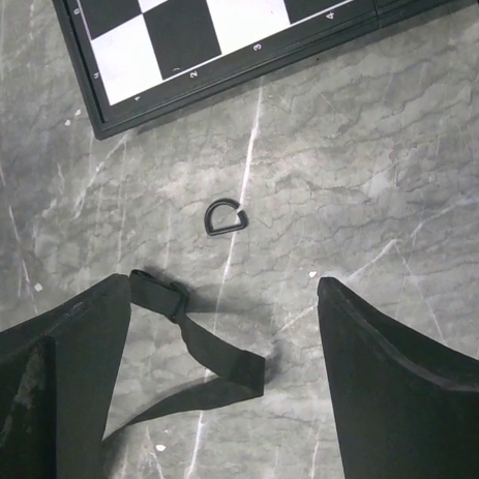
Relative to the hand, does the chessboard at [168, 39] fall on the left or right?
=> left
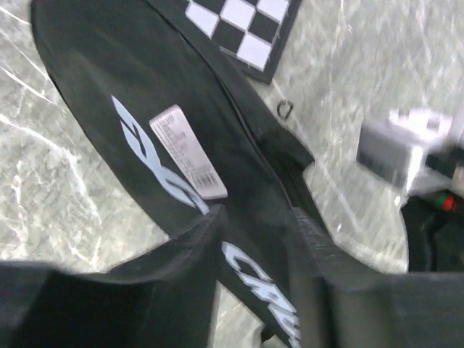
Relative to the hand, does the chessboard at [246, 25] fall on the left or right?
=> left
